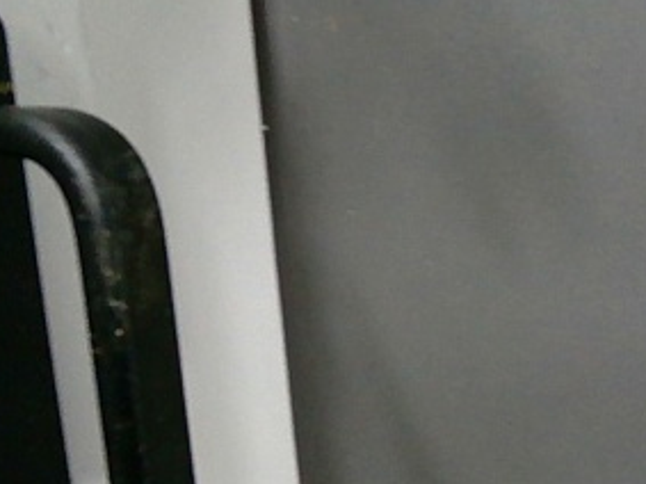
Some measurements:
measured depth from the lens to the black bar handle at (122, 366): 121mm
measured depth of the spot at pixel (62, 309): 179mm
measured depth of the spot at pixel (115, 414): 123mm
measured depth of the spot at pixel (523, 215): 267mm
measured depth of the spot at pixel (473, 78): 268mm
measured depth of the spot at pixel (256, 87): 298mm
